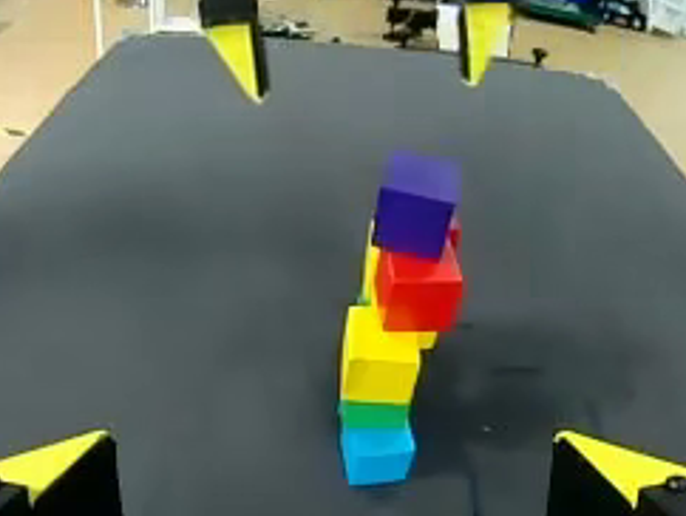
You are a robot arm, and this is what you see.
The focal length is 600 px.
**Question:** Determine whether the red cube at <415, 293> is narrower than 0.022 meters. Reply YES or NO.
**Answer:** NO.

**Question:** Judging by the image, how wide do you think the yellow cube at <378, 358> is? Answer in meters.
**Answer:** About 0.031 meters.

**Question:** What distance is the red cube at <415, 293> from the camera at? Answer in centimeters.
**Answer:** About 24.0 centimeters.

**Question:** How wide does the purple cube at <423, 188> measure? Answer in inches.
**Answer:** About 1.2 inches.

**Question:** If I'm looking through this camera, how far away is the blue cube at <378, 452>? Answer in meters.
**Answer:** About 0.270 meters.

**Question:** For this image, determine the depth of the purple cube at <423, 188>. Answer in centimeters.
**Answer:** About 23.4 centimeters.

